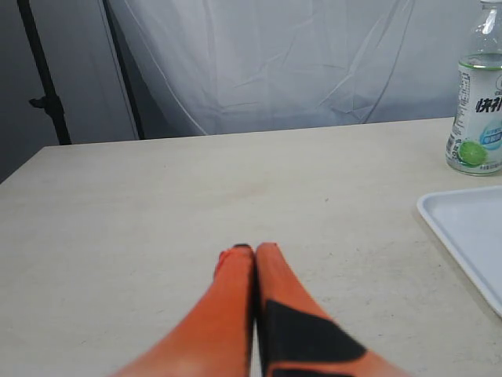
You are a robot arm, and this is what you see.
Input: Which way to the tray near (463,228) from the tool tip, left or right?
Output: Right.
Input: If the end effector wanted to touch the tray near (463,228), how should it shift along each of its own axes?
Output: Right by 236 millimetres, then down by 140 millimetres, then forward by 284 millimetres.
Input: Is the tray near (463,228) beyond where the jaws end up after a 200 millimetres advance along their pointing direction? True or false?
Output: True.
